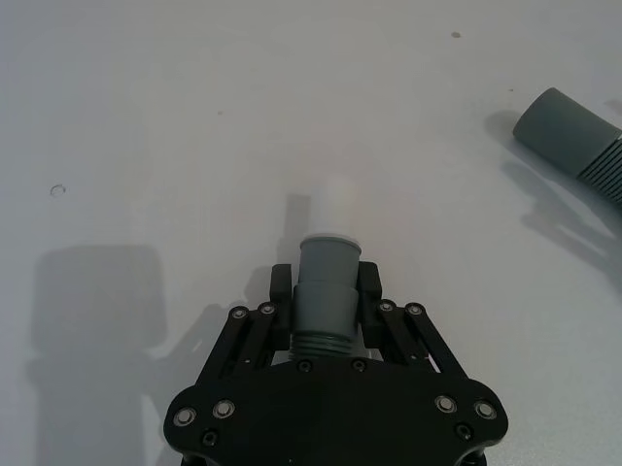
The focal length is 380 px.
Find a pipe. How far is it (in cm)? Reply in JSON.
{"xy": [326, 292], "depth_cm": 15.6}
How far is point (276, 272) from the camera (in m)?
0.17
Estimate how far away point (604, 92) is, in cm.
23.8
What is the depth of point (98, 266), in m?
0.18
